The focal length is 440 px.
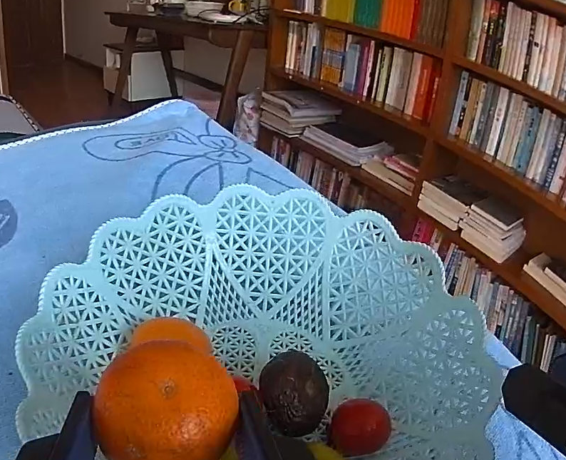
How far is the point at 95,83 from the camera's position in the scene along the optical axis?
3.521m

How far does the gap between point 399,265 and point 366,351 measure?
0.167 ft

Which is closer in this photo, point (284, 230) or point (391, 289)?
point (391, 289)

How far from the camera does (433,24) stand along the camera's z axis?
128.1 centimetres

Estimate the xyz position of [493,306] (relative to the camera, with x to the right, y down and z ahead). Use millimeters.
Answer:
(708, 217, 1318)

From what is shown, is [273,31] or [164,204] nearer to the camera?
[164,204]

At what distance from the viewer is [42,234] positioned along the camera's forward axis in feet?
0.945

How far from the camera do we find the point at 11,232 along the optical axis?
0.929ft

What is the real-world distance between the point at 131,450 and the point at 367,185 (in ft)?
5.110

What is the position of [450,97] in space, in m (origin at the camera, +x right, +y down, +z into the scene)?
(0.540, -0.417, 1.269)

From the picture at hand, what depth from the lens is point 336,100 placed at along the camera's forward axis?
183.3cm

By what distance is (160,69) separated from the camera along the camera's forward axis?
270.1cm

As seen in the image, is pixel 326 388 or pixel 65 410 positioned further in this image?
pixel 326 388

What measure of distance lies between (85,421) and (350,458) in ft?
0.460

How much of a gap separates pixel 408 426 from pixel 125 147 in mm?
371

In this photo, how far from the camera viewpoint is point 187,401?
9.6 cm

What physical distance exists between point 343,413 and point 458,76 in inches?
51.56

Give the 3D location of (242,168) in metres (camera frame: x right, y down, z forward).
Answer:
(-0.038, -0.059, 0.423)

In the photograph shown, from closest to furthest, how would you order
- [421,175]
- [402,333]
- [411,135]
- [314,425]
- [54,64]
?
[314,425] < [402,333] < [421,175] < [411,135] < [54,64]

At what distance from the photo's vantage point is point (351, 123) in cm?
180.9

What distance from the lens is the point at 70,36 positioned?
4.339 m

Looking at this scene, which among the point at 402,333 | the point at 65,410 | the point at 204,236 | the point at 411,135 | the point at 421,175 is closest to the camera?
the point at 65,410
